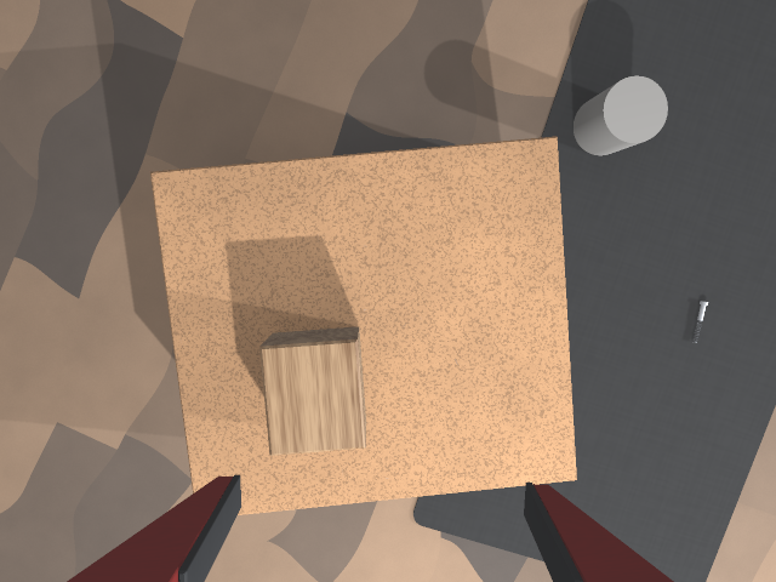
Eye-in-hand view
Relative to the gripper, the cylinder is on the right.
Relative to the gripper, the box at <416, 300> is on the right.
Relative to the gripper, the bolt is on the right.
